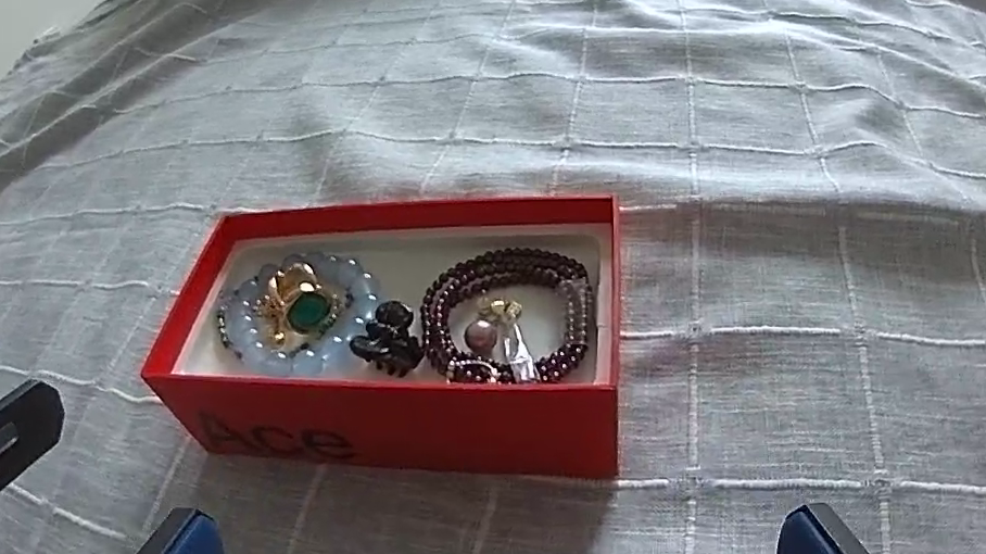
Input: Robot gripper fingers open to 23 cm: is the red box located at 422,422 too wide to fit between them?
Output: Nope
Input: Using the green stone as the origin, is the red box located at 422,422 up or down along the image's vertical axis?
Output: Down
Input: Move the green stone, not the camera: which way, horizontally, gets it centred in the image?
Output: Right
